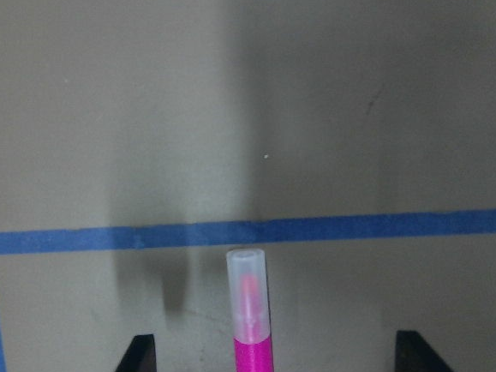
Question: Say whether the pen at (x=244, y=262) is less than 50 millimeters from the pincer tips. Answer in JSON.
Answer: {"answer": true}

